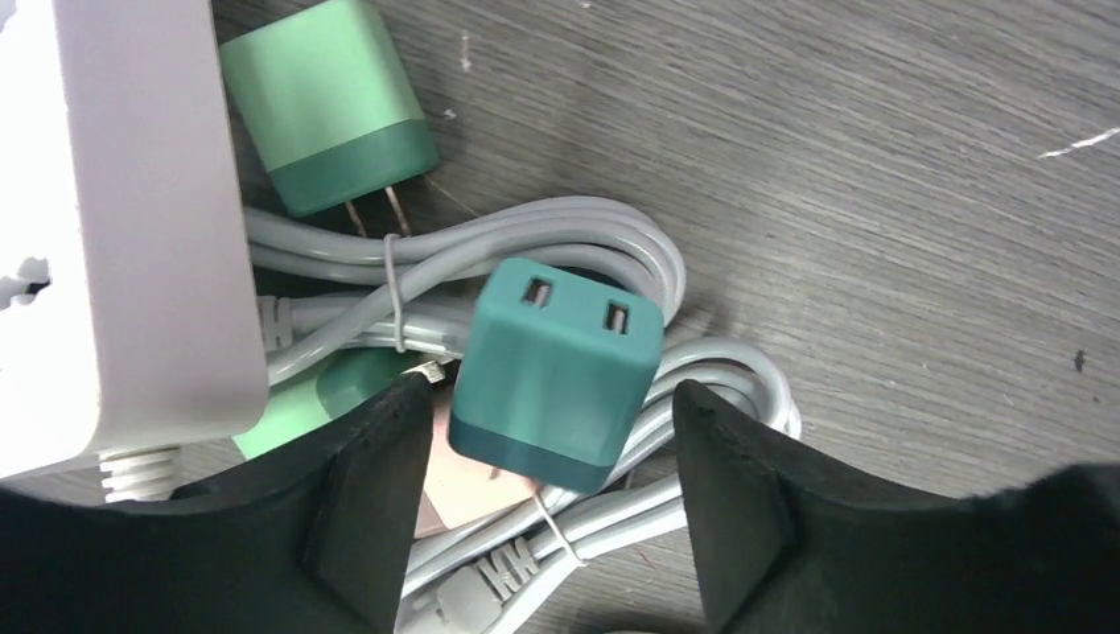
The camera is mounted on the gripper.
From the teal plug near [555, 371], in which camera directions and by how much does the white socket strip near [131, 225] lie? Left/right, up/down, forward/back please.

left by 0.073m; up by 0.028m; back by 0.028m

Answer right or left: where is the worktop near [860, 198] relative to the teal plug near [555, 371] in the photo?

right

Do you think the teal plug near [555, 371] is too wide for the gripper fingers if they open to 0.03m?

yes

